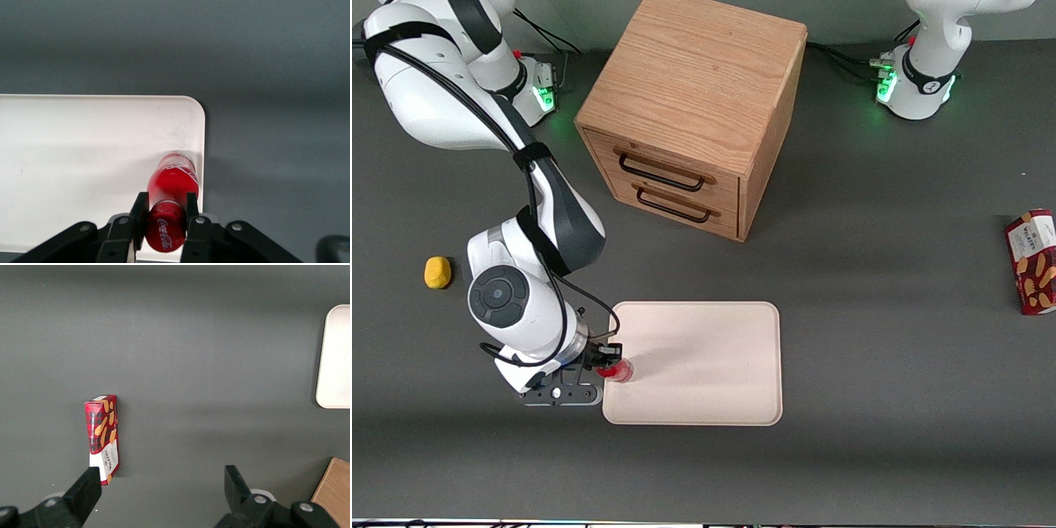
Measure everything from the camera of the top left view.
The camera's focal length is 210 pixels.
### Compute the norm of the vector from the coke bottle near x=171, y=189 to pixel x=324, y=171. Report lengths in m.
0.277 meters

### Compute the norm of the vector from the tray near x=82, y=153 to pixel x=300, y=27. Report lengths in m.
0.394 meters

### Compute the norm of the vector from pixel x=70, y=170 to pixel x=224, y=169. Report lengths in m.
0.253 meters

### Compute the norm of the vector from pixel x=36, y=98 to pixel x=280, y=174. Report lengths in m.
0.413 meters

